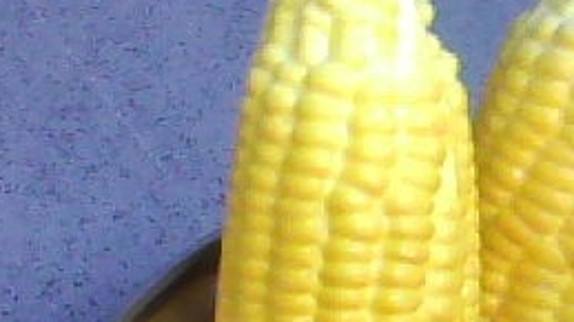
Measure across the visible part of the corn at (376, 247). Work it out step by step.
Actual span ≈ 4.2 cm
Opposite edges: (222, 247), (477, 247)
Apparent span = 477 − 222 = 255 px
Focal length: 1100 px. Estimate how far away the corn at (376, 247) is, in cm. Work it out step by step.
Depth = focal length × actual span / apparent span = 1100 × 4.2 / 255 = 18.1 cm
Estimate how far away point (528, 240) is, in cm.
19.6
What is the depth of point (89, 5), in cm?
47.6
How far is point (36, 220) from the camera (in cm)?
38.5
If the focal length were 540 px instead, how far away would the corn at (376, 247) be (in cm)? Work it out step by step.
Depth = focal length × actual span / apparent span = 540 × 4.2 / 255 = 8.9 cm
